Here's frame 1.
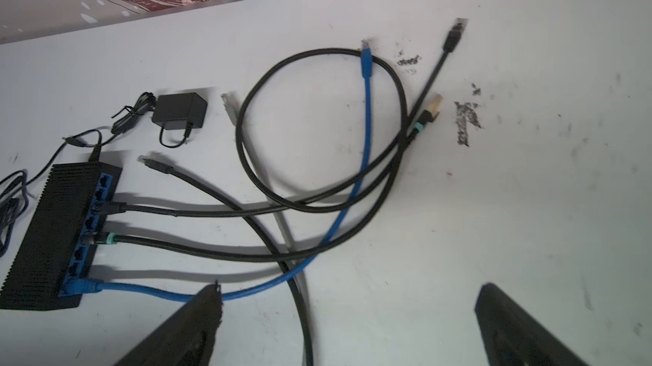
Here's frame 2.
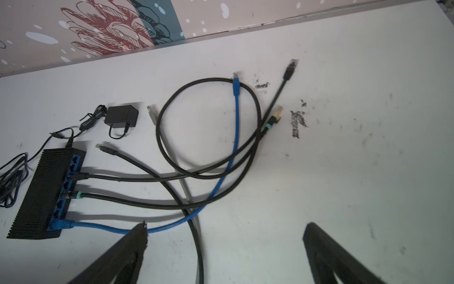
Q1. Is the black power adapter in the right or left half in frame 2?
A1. left

